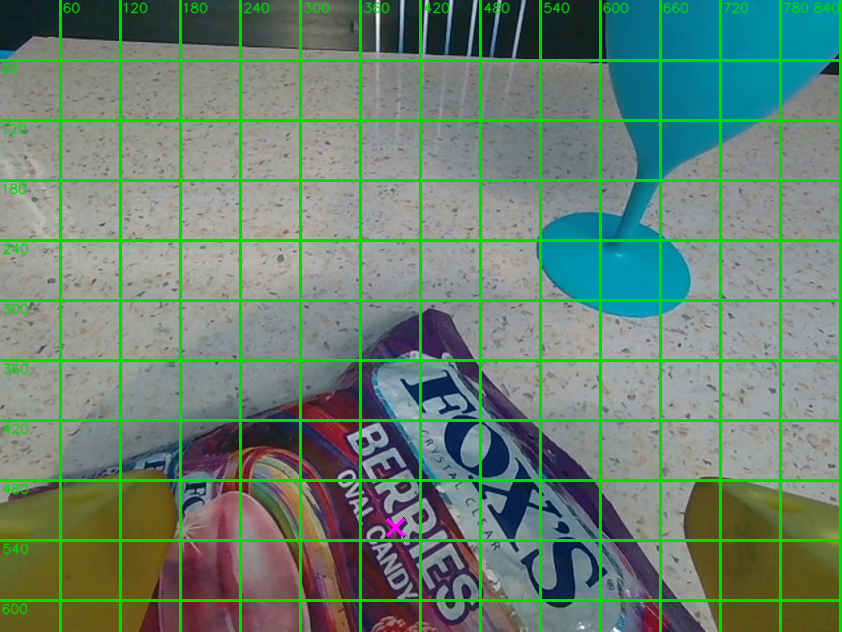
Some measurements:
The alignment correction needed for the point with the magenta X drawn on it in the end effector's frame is 1 centimetre left and 3 centimetres down.
